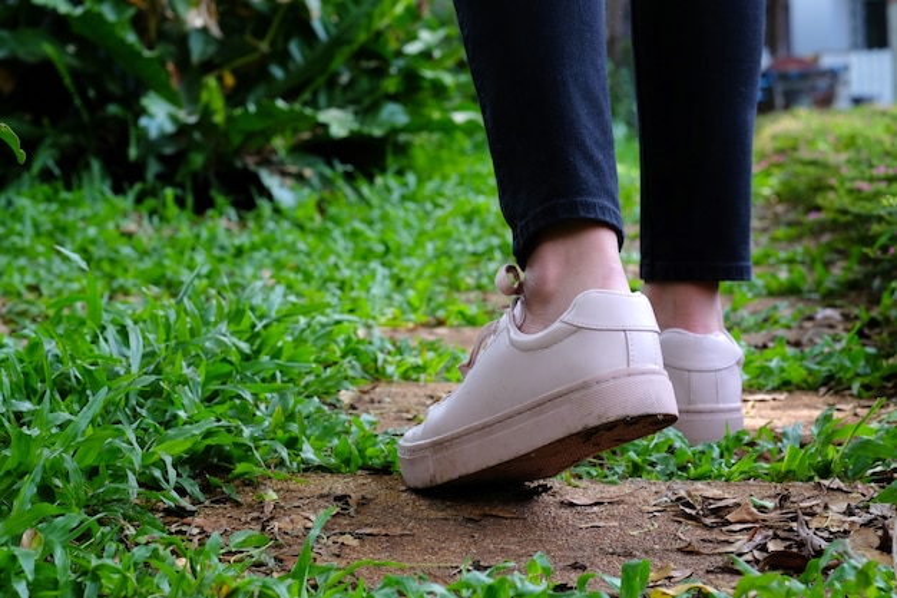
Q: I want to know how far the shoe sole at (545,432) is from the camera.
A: 1.20 m
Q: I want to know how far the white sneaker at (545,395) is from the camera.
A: 1.20 m
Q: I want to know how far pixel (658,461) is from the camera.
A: 1.40 m
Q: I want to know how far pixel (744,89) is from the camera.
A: 1.37 m
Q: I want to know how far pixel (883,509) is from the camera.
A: 1.22 m
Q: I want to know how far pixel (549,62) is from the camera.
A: 1.18 m
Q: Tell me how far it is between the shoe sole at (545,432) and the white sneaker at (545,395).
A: 0.03 m
